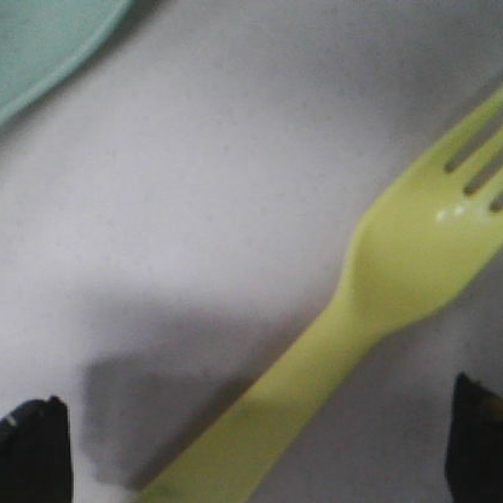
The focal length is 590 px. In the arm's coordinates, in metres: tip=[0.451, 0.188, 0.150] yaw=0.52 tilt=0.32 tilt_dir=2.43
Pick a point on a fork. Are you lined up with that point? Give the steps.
Fork: at (434, 229)
Going straight down, the gripper lands at: (265, 418)
Gap right in the picture ≈ 0.036 m
Gap up in the picture ≈ 0.041 m
Picture right, in the arm's axes = (cos(yaw), sin(yaw)) = (cos(0.52), sin(0.52)) = (0.868, 0.497)
Picture up, in the arm's axes = (-sin(yaw), cos(yaw)) = (-0.497, 0.868)
Move = gap right · picture right + gap up · picture up = 0.036 · (0.868, 0.497) + 0.041 · (-0.497, 0.868) = (0.011, 0.053) m
Target = tip + move = (0.451, 0.188) + (0.011, 0.053) = (0.462, 0.241) m
Distance to move = √(0.011² + 0.053²) = 0.054 m
Lined up (within 0.02 m)? 0.054 ≥ 0.02, so no
